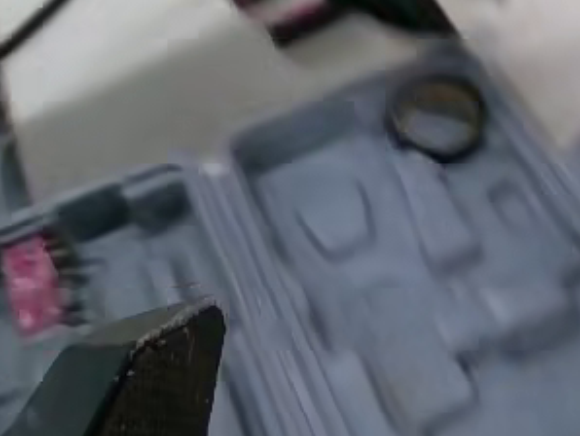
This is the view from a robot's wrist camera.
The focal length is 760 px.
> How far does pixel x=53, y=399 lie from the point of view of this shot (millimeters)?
I'd estimate 72 millimeters.
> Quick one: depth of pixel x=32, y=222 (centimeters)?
Around 33.3 centimeters.
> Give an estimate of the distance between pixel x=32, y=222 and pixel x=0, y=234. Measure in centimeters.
About 1.3 centimeters.
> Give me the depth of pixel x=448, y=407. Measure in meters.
Around 0.255 meters.
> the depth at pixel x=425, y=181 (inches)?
Estimated at 12.2 inches.
